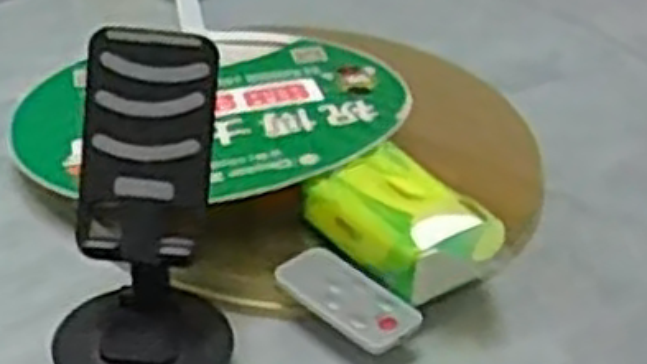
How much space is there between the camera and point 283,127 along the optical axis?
76.5cm

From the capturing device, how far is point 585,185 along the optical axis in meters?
0.80

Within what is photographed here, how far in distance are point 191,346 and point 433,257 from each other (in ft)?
0.47

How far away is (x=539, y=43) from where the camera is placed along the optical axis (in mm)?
975

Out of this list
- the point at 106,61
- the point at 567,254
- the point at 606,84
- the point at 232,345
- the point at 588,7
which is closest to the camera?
the point at 106,61

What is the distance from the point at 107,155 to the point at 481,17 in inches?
19.99

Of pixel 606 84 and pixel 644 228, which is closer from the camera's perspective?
pixel 644 228

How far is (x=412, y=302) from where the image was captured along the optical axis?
648mm

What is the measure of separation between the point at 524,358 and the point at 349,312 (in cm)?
11.1

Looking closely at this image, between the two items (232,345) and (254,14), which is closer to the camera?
(232,345)

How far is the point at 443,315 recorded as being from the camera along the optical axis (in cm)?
67.9

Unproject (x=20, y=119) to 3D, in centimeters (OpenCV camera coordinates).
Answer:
(-21.0, -4.3, 79.3)

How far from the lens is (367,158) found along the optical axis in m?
0.71

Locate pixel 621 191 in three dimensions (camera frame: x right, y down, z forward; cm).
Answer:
(21.3, 0.7, 80.6)

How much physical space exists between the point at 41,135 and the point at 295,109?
17.3 cm

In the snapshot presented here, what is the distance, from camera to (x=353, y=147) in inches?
28.33

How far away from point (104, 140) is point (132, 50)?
0.158ft

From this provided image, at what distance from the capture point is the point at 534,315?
2.300 ft

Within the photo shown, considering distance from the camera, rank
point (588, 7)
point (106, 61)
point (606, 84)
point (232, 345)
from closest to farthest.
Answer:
point (106, 61), point (232, 345), point (606, 84), point (588, 7)

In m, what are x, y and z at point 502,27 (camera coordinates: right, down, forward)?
(0.156, -0.135, 0.992)

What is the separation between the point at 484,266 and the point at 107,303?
0.683 ft

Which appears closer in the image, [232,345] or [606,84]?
[232,345]

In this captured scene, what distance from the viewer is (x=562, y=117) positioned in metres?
0.86
